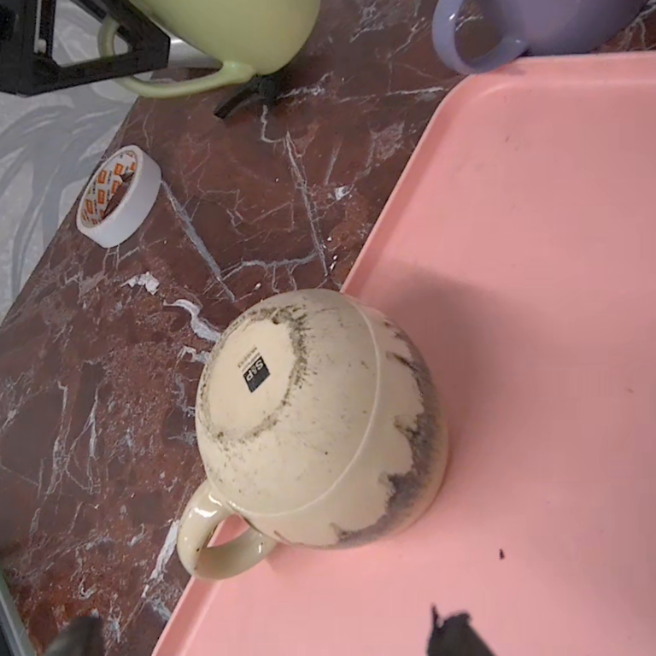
[request] Tell me if the lilac mug at (579, 0) is up or down from the beige mug at (322, 438) in this photo.
A. up
B. down
[reply] A
[request] From this view, does the beige mug at (322, 438) appear wider than 200 millimetres?
A. Yes
B. No
[reply] B
[request] Horizontal direction for moving the beige mug at (322, 438) to the lilac mug at (579, 0)? (left/right)
A. left
B. right
[reply] B
